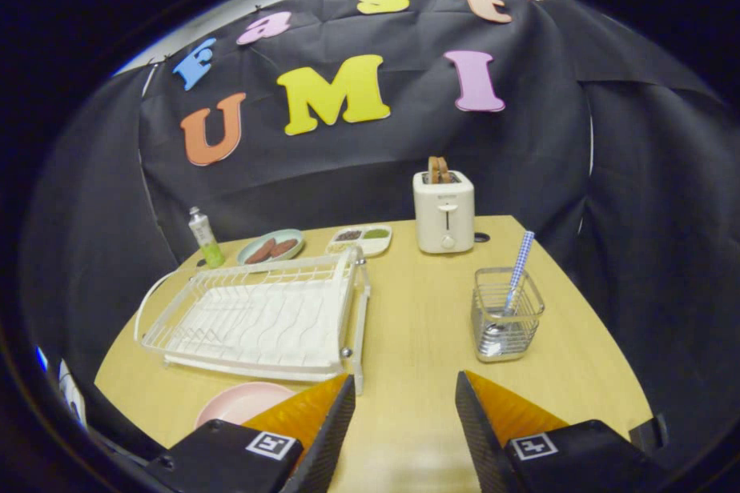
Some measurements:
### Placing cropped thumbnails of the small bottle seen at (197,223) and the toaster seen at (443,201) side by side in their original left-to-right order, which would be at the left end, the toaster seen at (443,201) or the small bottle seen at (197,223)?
The small bottle

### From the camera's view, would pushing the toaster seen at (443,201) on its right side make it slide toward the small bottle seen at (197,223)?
Yes

